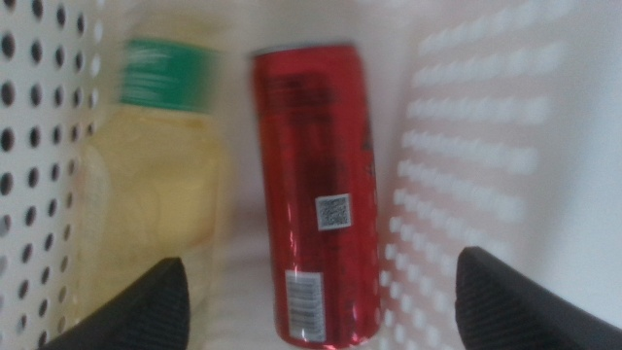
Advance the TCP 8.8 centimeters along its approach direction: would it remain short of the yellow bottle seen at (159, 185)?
no
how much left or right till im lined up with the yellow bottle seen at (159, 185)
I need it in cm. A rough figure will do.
6 to the left
